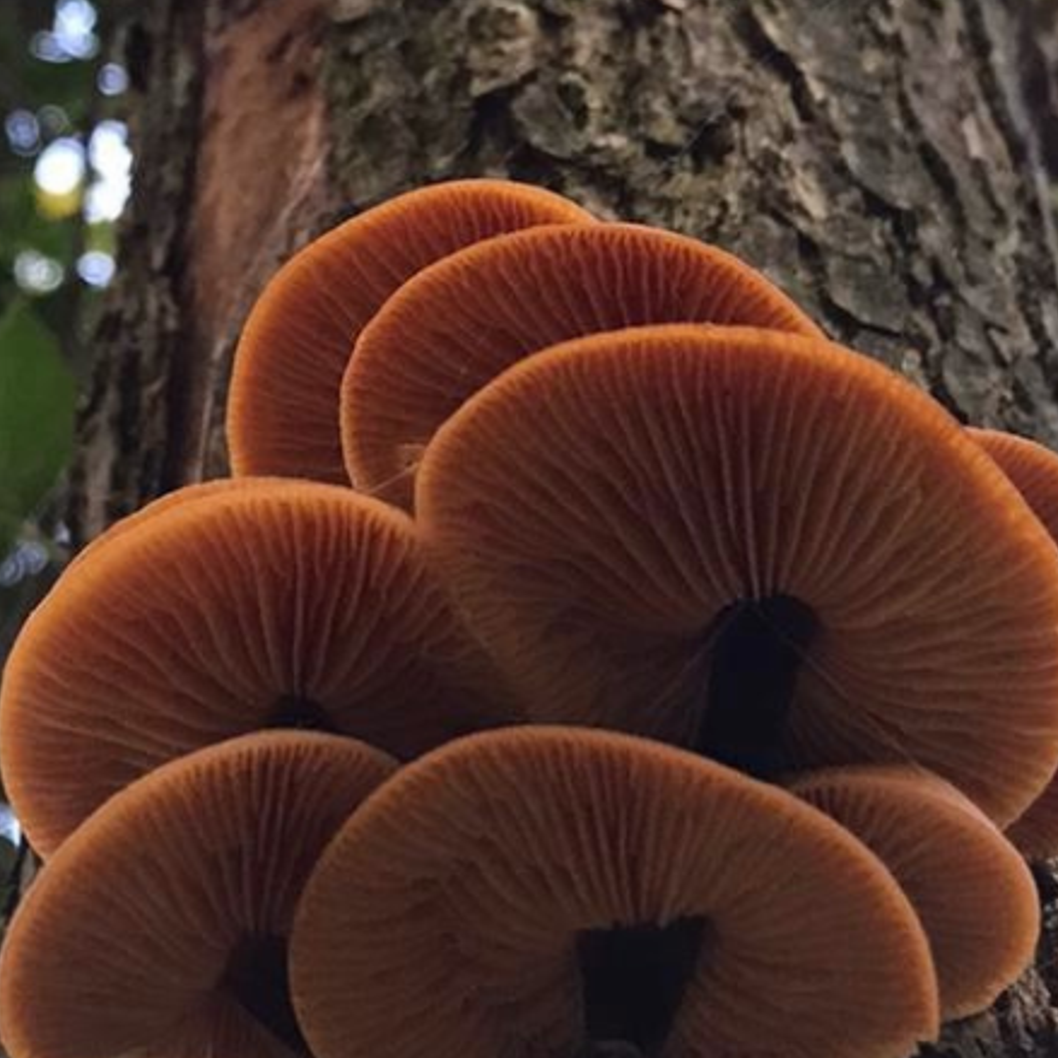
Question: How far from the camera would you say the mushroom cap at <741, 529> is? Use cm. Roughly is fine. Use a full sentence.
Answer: The mushroom cap at <741, 529> sits 18 centimetres from the camera.

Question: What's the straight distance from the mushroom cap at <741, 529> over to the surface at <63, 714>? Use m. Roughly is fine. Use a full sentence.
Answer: distance from the mushroom cap at <741, 529> to the surface at <63, 714> is roughly 0.05 metres

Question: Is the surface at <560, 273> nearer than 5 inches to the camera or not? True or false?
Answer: False.

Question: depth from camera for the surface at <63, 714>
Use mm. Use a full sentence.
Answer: Seen from the camera, the surface at <63, 714> lies at a depth of 189 millimetres.

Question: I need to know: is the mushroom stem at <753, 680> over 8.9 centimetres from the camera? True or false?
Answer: True.

